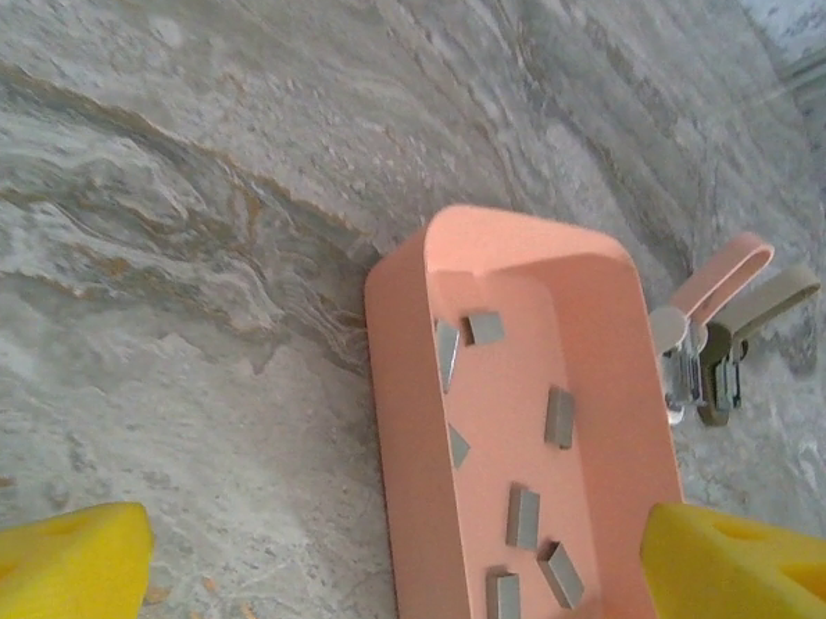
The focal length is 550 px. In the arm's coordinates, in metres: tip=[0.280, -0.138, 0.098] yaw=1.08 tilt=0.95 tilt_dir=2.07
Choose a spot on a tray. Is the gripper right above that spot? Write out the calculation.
Tray: at (403, 454)
Where the gripper would land: (219, 521)
Offset right in the picture ≈ 0.052 m
Offset up in the picture ≈ 0.021 m
Picture right, in the arm's axes = (cos(yaw), sin(yaw)) = (cos(1.08), sin(1.08)) = (0.471, 0.882)
Picture up, in the arm's axes = (-sin(yaw), cos(yaw)) = (-0.882, 0.471)
Move = offset right × picture right + offset up × picture up = 0.052 × (0.471, 0.882) + 0.021 × (-0.882, 0.471) = (0.006, 0.056) m
New position = tip + move = (0.280, -0.138) + (0.006, 0.056) = (0.286, -0.082) m
Distance to move = √(0.006² + 0.056²) = 0.056 m
Lined up (within 0.02 m)? 0.056 ≥ 0.02, so no
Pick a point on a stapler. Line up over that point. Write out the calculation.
Stapler: at (715, 343)
Where the gripper would land: (219, 521)
Offset right in the picture ≈ 0.305 m
Offset up in the picture ≈ 0.102 m
Picture right, in the arm's axes = (cos(yaw), sin(yaw)) = (cos(1.08), sin(1.08)) = (0.471, 0.882)
Picture up, in the arm's axes = (-sin(yaw), cos(yaw)) = (-0.882, 0.471)
Move = offset right × picture right + offset up × picture up = 0.305 × (0.471, 0.882) + 0.102 × (-0.882, 0.471) = (0.054, 0.317) m
New position = tip + move = (0.280, -0.138) + (0.054, 0.317) = (0.334, 0.179) m
Distance to move = √(0.054² + 0.317²) = 0.322 m
Already lined up (within 0.02 m)? 0.322 ≥ 0.02, so no
